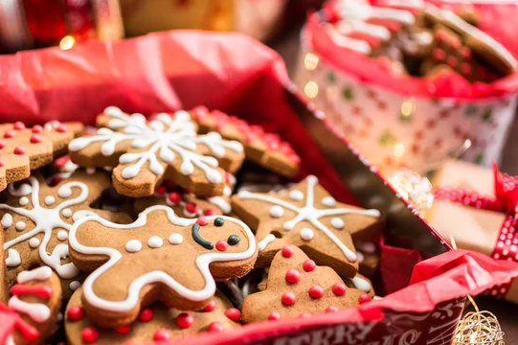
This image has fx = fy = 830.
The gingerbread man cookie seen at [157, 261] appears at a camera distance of 38 centimeters.
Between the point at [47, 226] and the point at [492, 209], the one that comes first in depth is the point at [47, 226].
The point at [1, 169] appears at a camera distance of 42 centimeters.
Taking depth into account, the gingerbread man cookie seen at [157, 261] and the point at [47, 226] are 7 centimeters apart.
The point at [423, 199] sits 48 centimeters from the camera.
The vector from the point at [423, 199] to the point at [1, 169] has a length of 24 centimeters.
